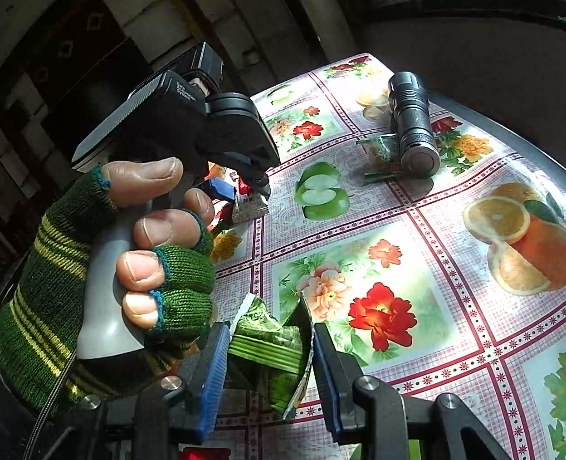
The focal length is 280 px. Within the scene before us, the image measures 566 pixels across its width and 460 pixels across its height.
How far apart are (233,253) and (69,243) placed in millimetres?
155

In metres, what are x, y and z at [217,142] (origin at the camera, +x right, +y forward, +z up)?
(-0.037, 0.156, 0.052)

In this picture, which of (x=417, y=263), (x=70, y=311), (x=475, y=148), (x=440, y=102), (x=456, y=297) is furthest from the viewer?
(x=440, y=102)

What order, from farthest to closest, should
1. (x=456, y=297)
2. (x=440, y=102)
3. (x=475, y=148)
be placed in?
(x=440, y=102), (x=475, y=148), (x=456, y=297)

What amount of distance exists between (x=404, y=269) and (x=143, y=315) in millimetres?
138

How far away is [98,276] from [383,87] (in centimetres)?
38.6

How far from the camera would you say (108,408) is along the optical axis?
5.7 cm

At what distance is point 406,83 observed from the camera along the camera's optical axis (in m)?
0.249

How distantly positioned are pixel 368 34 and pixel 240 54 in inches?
38.10

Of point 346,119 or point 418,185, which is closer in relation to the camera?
point 418,185

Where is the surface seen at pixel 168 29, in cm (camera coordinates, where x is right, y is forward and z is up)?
(-85.7, 165.5, 161.3)

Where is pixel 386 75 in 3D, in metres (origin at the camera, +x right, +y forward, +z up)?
(0.154, 0.351, 0.232)

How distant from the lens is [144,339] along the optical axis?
0.307 ft

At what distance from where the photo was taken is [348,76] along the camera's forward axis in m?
0.370

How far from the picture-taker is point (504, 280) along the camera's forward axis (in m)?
0.115

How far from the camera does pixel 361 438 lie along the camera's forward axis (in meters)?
0.056

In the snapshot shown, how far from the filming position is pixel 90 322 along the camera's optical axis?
84 mm

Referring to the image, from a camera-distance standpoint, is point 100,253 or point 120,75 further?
point 120,75

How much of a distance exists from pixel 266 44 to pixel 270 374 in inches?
86.89

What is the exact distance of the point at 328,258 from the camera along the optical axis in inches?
7.29

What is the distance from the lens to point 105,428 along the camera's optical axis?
0.049 metres

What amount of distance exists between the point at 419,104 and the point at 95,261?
28.2 cm

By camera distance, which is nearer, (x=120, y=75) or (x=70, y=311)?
(x=70, y=311)
